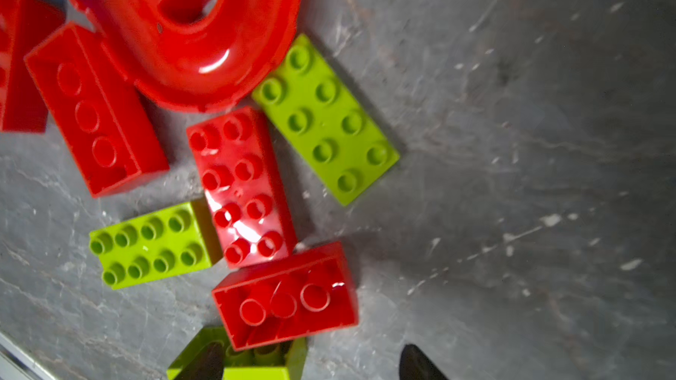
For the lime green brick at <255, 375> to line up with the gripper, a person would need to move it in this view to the right.
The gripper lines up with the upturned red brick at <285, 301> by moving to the left.
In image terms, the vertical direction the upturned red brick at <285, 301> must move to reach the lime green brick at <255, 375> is down.
